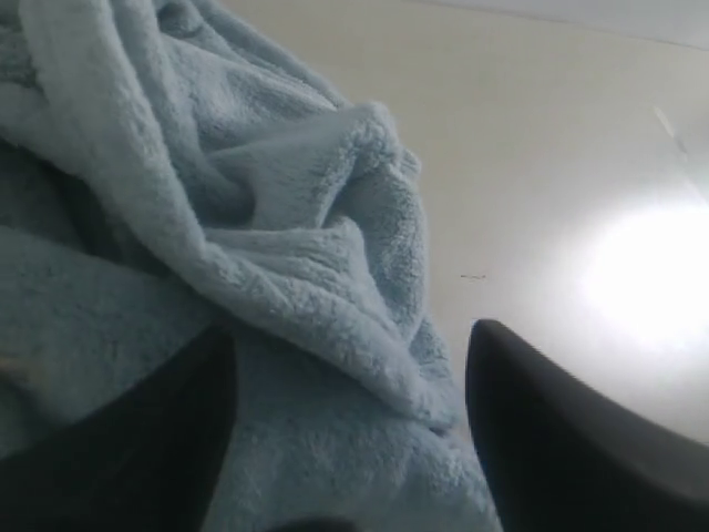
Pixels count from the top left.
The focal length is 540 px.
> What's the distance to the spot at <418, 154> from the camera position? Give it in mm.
346mm.
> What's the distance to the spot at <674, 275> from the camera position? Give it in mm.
449mm.
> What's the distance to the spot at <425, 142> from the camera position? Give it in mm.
356mm.
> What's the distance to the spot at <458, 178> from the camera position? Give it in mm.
355mm.
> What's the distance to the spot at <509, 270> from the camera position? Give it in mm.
335mm.
